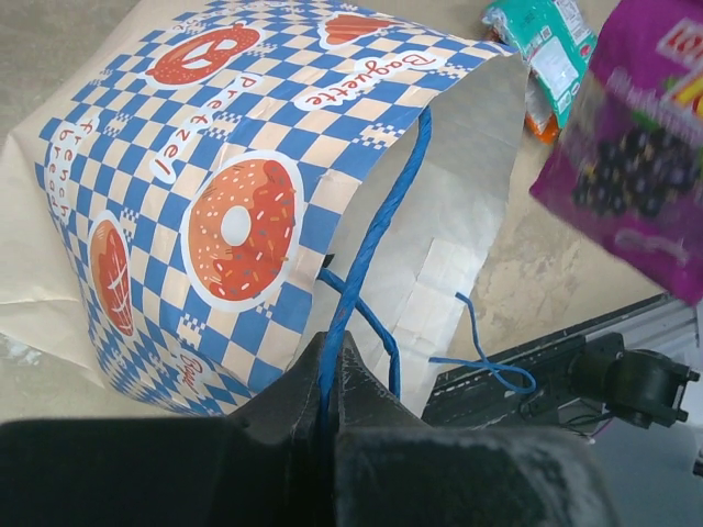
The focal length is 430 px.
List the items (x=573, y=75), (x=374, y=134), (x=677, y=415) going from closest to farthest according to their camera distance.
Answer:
(x=374, y=134) → (x=677, y=415) → (x=573, y=75)

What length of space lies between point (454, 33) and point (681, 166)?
0.39 metres

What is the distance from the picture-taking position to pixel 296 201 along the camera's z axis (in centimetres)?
13.0

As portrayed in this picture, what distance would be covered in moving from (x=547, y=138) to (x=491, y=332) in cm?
27.0

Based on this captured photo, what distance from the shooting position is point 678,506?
0.71 metres

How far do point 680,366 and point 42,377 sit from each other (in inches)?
25.83

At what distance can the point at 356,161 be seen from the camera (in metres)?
0.12

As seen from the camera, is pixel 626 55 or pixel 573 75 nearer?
pixel 626 55

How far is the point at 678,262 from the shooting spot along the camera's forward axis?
0.25 metres

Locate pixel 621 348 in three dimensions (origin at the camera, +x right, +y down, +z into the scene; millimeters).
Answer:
(405, 124, 648)

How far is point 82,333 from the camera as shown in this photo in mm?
277

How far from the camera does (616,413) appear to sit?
20.75 inches

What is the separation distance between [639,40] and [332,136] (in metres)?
0.19

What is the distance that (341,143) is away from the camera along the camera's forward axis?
130 millimetres

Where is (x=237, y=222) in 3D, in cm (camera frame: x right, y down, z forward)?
(-3.9, -1.5, 14.0)

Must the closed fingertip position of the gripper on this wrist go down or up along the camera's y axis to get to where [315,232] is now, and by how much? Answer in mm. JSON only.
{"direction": "up", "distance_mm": 35}

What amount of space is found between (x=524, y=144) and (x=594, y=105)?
13.63 inches

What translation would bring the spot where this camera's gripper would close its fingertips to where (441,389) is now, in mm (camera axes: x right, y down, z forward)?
(112, 126, 380)

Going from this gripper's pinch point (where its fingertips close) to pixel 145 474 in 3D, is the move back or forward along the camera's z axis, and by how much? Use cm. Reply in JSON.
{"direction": "back", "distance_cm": 11.8}

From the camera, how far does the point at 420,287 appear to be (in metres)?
0.40

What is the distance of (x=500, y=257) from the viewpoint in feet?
1.85

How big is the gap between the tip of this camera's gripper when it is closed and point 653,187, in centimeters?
21.2

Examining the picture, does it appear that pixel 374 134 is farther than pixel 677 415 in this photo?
No

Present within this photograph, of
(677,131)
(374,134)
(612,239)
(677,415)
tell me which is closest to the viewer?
(374,134)

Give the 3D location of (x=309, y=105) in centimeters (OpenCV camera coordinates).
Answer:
(-1.6, -5.5, 14.5)

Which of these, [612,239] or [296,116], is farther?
[612,239]

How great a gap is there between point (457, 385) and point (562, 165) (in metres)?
0.33
